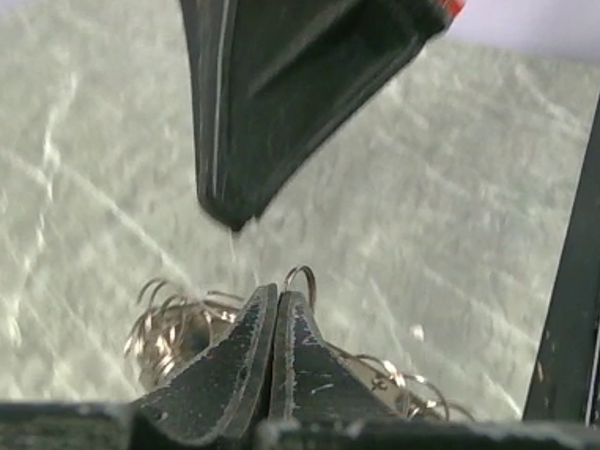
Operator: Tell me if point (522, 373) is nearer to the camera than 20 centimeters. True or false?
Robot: False
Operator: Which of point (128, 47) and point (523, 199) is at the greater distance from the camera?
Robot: point (128, 47)
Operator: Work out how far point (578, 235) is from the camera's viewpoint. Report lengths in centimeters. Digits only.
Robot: 46.2
